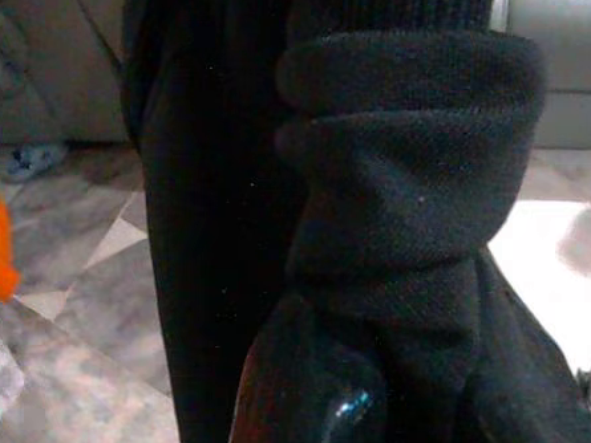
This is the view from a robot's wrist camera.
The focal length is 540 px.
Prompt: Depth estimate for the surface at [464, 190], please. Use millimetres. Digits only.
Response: 59

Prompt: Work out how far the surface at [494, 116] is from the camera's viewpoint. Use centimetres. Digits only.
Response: 5.7

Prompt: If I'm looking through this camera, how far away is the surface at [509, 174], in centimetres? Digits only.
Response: 6.0

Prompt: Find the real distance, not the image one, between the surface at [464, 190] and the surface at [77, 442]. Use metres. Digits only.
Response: 1.023

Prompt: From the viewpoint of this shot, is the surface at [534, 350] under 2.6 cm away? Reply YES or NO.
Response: NO.

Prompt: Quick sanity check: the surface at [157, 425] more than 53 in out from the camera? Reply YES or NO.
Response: NO.

